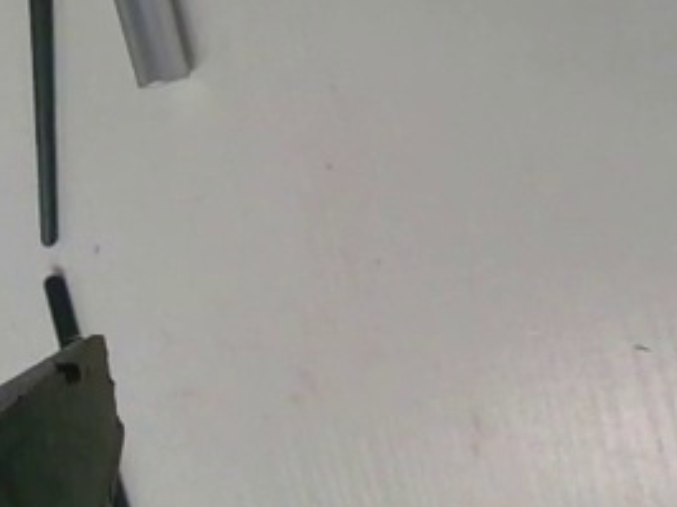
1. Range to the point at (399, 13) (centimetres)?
23
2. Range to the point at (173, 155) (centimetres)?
29
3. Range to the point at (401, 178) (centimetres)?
25
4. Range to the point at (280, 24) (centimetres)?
25
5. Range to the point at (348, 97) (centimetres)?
25
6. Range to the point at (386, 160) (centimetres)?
25
